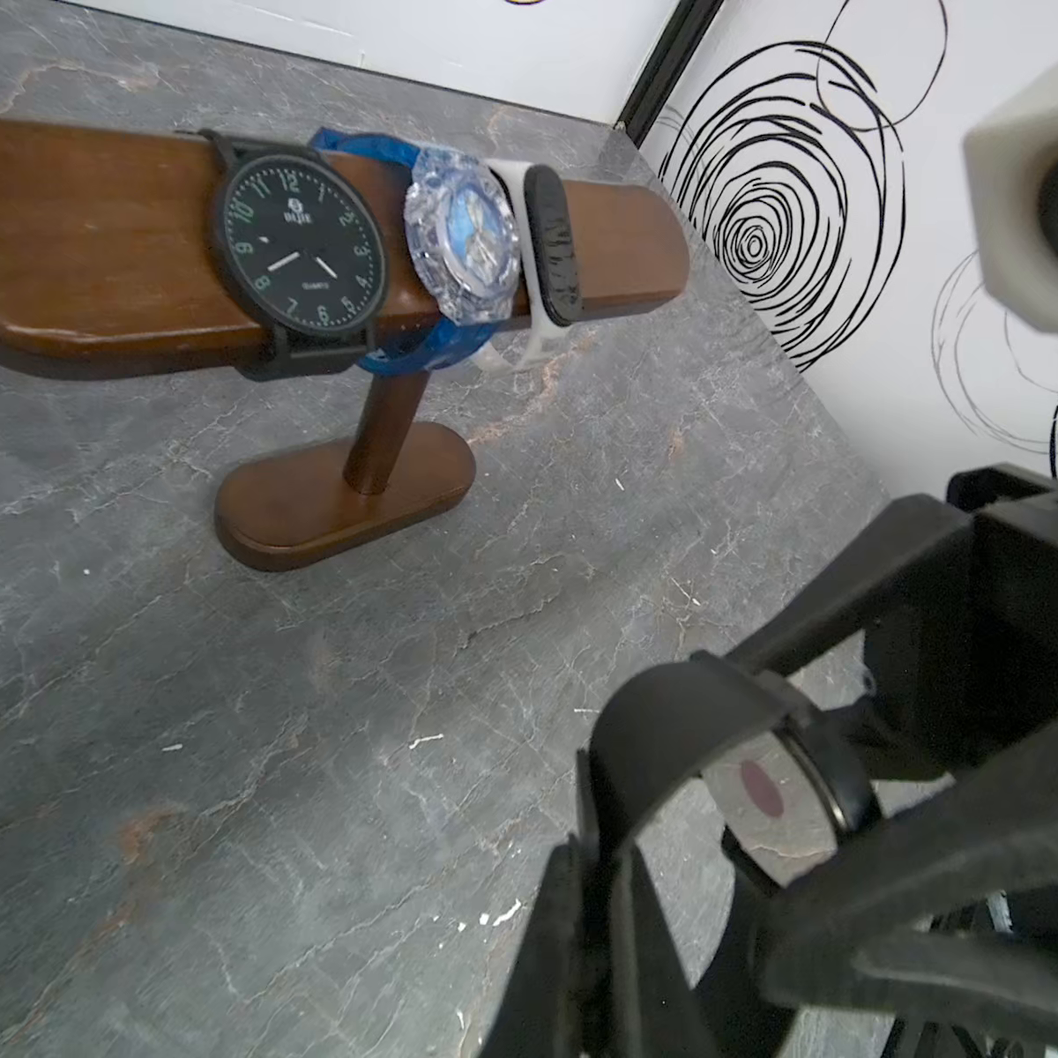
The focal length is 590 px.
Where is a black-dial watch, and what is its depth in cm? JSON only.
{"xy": [298, 246], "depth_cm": 14.1}
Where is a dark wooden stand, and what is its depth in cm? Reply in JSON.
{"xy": [53, 237], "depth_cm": 11.7}
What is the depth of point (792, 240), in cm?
66.4
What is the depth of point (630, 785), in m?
0.086
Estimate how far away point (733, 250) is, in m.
0.714
